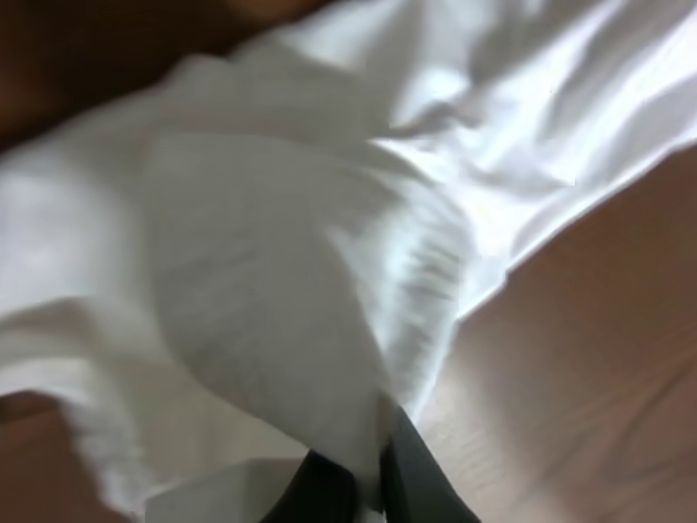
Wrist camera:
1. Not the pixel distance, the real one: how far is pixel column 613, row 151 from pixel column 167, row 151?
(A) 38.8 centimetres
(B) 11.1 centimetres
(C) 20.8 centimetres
C
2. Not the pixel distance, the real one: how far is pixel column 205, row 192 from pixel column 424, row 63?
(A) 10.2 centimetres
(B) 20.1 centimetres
A
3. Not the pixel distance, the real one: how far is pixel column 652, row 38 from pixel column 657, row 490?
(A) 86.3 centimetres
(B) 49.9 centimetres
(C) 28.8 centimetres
C
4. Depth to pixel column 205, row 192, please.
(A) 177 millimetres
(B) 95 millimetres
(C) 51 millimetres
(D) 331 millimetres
A
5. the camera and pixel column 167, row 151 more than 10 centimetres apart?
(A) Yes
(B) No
A
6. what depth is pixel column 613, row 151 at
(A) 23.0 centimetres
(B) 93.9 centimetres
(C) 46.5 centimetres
A
